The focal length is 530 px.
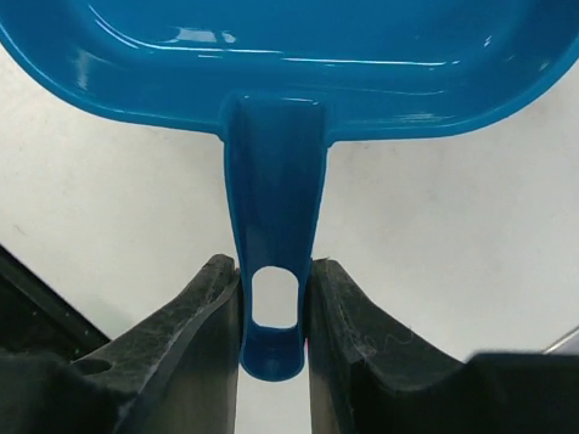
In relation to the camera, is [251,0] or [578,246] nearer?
[251,0]

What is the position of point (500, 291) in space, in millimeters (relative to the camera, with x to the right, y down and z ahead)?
(157, 55, 395)

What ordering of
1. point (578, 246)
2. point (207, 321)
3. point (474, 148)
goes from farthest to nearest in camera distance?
point (578, 246) → point (474, 148) → point (207, 321)

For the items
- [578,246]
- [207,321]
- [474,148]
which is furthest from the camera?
[578,246]

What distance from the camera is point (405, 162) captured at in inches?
13.53

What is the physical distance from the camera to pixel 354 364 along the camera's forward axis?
0.250ft

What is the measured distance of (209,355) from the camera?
92mm

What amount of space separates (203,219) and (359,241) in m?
0.11

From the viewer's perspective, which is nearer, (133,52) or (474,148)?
(133,52)

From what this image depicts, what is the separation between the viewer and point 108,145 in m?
0.31

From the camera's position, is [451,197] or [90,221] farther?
[451,197]

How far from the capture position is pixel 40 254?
0.33 metres

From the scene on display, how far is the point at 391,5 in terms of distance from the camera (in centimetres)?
10.5

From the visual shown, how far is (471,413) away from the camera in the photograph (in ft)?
0.12

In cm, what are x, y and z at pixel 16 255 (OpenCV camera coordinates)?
(-17.0, 2.4, 32.7)

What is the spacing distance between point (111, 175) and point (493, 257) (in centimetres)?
26.8

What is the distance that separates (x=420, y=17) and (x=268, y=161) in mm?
43

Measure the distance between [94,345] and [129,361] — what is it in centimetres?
31.0

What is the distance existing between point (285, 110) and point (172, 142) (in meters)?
0.23

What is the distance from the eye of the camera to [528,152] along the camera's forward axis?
35.5 centimetres

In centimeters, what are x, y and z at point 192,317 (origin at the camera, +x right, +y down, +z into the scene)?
(-1.8, 1.9, 9.8)

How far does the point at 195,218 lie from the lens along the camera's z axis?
33.7 centimetres
